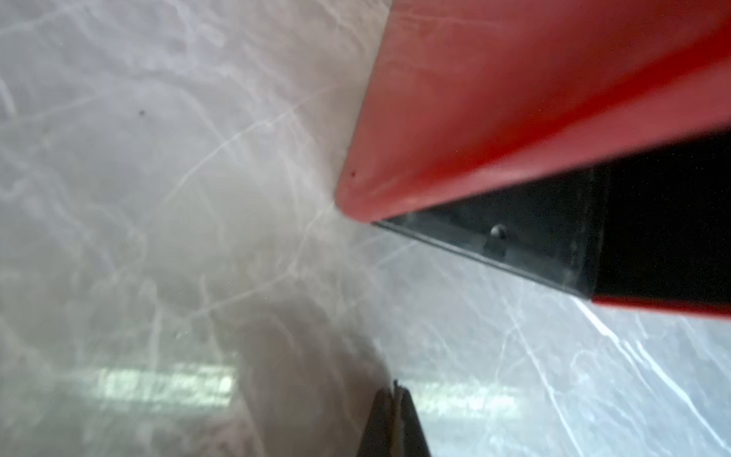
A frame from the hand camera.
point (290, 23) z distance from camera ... 103 millimeters
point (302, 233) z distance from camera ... 99 millimeters
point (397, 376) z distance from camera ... 101 millimeters
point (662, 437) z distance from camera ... 120 millimeters
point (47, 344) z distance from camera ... 85 millimeters
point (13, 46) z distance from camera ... 88 millimeters
